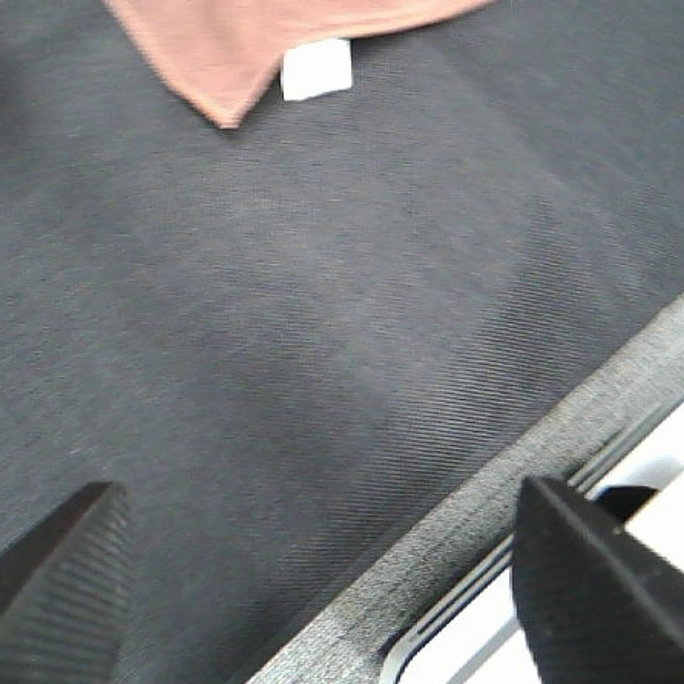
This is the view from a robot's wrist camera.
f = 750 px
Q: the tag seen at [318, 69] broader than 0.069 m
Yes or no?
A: No.
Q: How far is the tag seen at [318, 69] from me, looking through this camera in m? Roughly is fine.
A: 0.37
